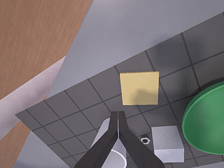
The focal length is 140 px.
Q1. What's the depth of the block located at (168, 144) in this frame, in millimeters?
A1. 256 millimeters

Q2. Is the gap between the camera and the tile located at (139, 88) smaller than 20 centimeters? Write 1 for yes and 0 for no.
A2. 0

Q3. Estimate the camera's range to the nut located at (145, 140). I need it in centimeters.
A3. 31.8 centimeters

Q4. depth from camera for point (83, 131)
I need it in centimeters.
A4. 33.8 centimeters

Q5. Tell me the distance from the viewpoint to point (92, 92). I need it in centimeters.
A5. 28.4 centimeters

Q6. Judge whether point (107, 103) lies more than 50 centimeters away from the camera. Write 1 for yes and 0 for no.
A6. 0

